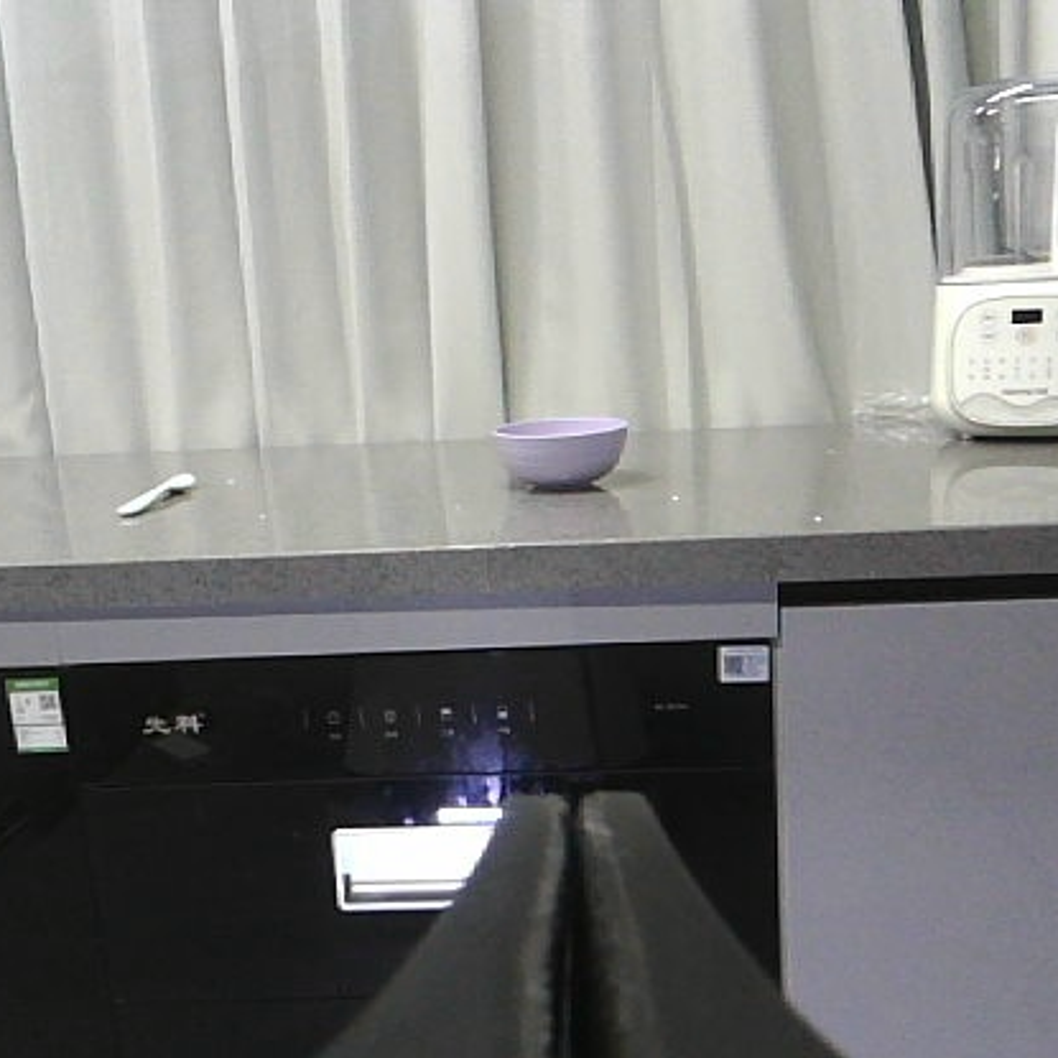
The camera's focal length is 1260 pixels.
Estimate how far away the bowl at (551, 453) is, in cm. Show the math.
Real size: about 11.3 cm
Opposite edges: (500, 453), (620, 453)
Apparent size = 620 - 500 = 120 px
Distance from the camera = focal length * real size / apparent size = 1260 * 11.3 / 120 = 118.7 cm
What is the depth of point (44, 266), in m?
1.613
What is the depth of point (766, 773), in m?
0.971
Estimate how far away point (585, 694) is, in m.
0.968
